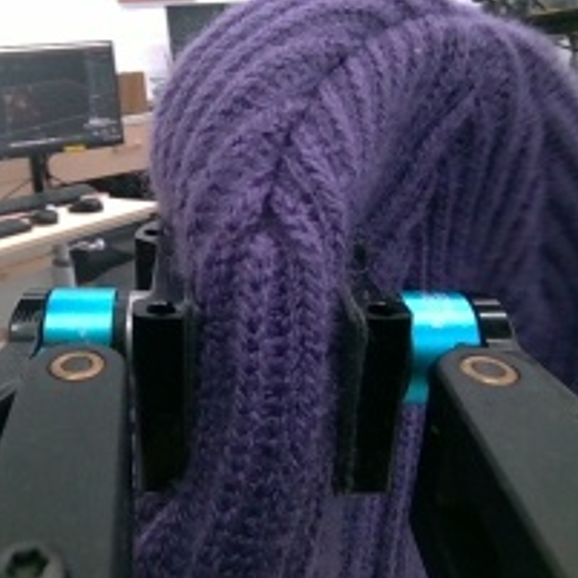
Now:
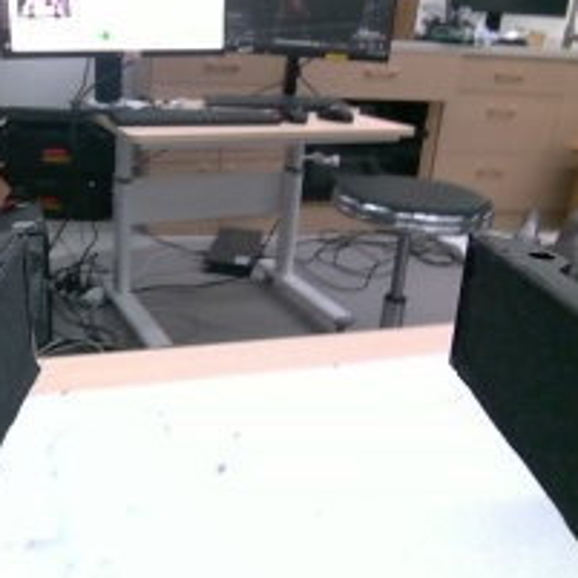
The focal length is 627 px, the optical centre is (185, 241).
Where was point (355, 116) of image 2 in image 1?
[104, 203]
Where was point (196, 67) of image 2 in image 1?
out of view
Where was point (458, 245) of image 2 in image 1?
hidden
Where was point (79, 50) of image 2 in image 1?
out of view
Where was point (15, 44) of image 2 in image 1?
out of view
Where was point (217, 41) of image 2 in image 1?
out of view
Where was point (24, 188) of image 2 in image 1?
out of view
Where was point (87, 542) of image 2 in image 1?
out of view
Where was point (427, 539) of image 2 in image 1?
out of view
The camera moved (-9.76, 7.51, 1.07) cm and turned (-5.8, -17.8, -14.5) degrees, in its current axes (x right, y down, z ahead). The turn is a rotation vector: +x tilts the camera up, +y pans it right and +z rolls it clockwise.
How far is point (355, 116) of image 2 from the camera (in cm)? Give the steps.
In image 1: (104, 203)
Lens distortion: small
With the camera's turn undone = (104, 203) rotated by (5.8, 17.8, 14.5) degrees = (320, 144)
Disparity in x = 320 - 355 = -35 px
Pixels from centre = 320 - 185 = 135 px
Depth = (focal length * move right - pixels from centre * move ahead) / disparity = (627 * (-9.76) - 135 * 1.07) / (-35) = (-6119.52 - 144.45) / (-35) = -6263.97 / (-35) = 179.0 cm
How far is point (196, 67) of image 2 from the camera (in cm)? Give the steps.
In image 1: out of view, so can't triangulate
Depth by eye ≈ 254.1 cm
